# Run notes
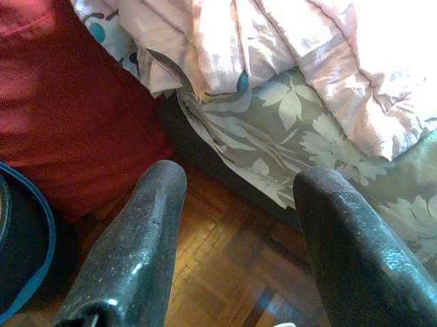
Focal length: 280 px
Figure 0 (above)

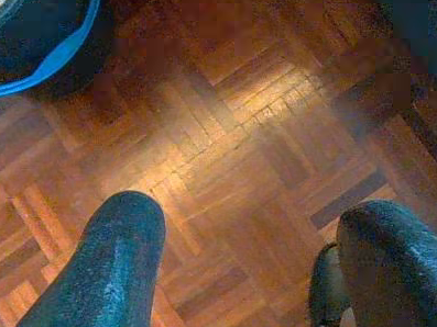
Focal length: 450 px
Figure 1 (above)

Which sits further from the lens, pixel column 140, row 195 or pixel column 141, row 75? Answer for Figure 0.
pixel column 141, row 75
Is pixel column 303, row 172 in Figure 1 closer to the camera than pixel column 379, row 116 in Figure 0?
no
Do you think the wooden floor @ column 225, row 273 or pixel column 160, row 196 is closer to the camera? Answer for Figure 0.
pixel column 160, row 196
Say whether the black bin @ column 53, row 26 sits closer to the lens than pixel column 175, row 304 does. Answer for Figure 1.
yes
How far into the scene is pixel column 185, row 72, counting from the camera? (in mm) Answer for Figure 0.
354
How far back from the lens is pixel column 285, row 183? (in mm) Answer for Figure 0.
471
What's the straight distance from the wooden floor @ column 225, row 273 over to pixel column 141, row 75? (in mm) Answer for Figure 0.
464
